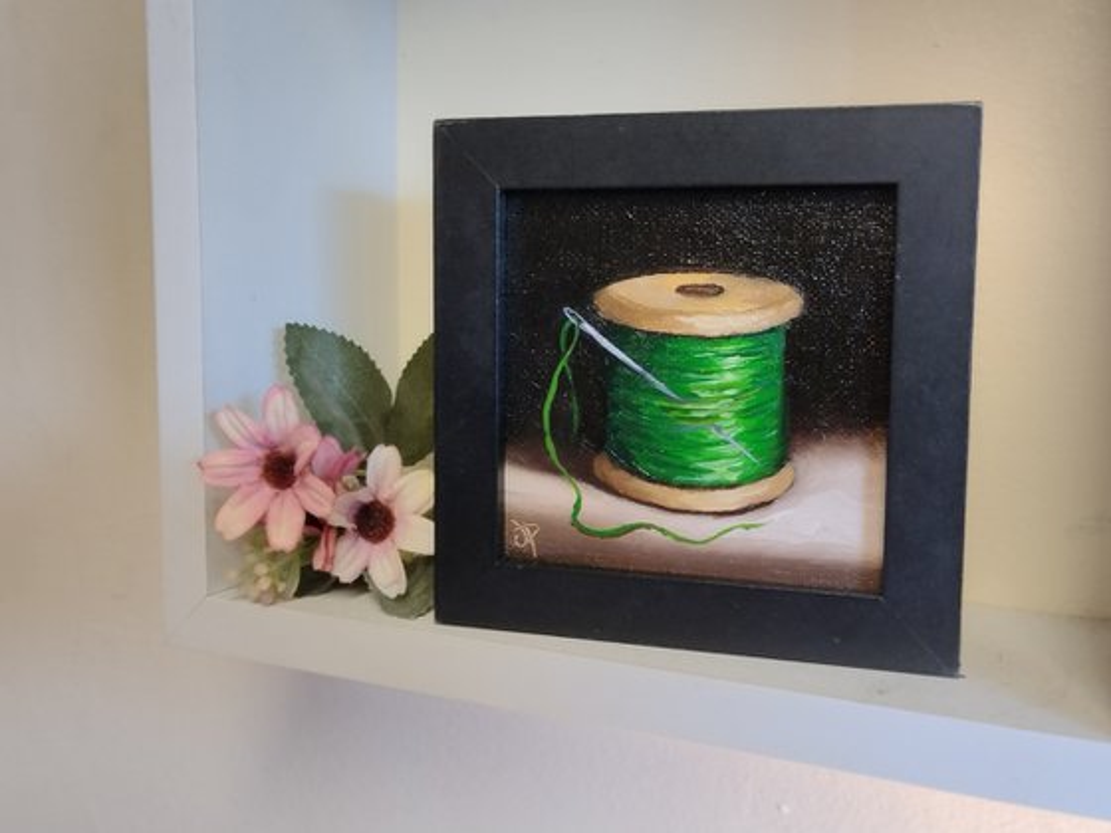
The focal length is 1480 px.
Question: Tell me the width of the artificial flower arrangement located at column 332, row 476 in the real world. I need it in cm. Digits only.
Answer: 6.9

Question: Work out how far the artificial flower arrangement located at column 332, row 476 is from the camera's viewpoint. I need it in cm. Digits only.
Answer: 40.0

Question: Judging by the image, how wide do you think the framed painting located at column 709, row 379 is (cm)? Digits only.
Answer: 14.4

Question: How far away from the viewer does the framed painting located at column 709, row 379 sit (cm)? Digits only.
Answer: 37.3

